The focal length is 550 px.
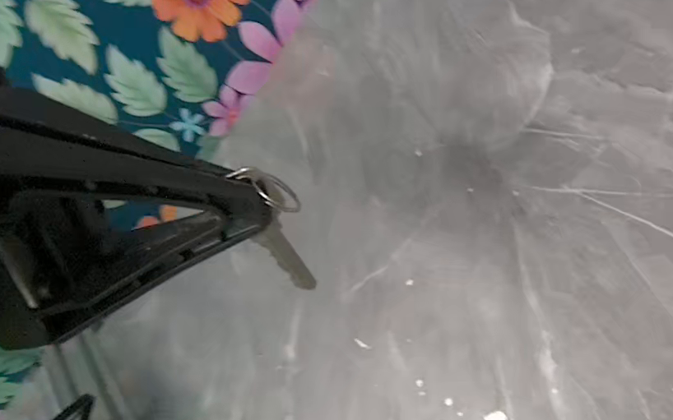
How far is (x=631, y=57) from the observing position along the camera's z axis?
1.069ft

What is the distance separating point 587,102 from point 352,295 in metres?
0.210

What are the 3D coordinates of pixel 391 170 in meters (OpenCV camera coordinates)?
(0.045, -0.029, 0.452)

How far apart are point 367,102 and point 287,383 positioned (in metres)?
0.236

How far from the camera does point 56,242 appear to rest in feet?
0.684

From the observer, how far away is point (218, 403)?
480mm

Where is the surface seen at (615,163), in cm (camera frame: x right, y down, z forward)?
(16.1, -2.8, 30.0)

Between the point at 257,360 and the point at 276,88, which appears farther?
the point at 276,88

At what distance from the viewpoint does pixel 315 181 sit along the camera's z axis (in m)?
0.523

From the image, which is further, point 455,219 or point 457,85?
point 457,85

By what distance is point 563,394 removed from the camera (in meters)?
0.263

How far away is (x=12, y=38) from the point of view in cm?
67.4

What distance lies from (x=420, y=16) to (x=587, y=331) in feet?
1.116

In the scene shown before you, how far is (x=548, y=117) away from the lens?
356mm

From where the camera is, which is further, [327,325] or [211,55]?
[211,55]

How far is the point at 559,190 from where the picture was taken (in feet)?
1.058

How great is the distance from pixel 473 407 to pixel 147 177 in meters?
0.199

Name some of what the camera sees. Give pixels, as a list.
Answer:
- ringed key (292, 260)
